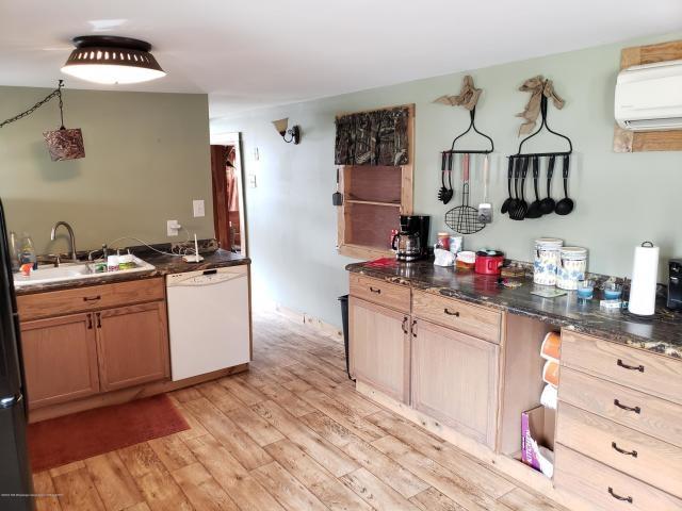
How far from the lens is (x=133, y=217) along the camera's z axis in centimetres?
390

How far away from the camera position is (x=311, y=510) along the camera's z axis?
7.75 ft

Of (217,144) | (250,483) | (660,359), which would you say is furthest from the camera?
(217,144)

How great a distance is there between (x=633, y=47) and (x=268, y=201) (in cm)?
361

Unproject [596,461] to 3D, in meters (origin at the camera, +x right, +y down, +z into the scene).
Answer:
(1.05, 0.85, 2.18)

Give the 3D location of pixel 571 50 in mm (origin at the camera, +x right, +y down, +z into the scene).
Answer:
(1151, -1023, 2654)

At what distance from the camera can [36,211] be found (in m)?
3.54

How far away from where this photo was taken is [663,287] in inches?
96.7

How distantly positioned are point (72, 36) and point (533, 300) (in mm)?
2356

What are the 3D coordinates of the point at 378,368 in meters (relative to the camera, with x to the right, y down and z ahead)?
(0.23, 0.70, 3.26)

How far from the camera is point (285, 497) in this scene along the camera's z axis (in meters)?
2.45

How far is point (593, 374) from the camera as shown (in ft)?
7.02

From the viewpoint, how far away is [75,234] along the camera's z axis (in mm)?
3680

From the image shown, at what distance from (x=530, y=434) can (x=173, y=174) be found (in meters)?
3.02

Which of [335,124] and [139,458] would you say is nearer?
[139,458]

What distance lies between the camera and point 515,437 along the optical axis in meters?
2.65

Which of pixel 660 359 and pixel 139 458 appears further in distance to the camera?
pixel 139 458

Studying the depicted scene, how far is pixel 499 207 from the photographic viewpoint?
3.13 m

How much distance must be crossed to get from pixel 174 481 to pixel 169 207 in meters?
2.13

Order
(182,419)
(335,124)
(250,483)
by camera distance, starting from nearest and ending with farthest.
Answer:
(250,483) → (182,419) → (335,124)

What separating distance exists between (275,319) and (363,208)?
1602 millimetres

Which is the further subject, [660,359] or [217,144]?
[217,144]

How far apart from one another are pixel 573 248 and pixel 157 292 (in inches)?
97.3
